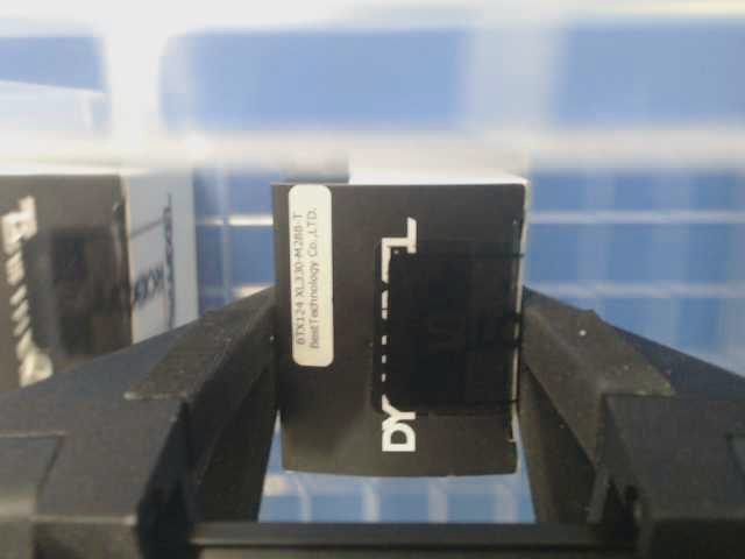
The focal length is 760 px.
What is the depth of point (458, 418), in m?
0.144
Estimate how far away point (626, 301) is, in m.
0.230
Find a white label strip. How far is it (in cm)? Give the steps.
Pixel: (311, 274)
Opposite edges: (310, 184), (311, 366)
Size in the image = √((311 − 310)² + (366 − 184)²) = 182 px
Actual size ≈ 3.4 cm
Depth = focal length × actual size / size in the image = 760 × 3.4 / 182 = 14.2 cm
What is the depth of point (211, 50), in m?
0.217
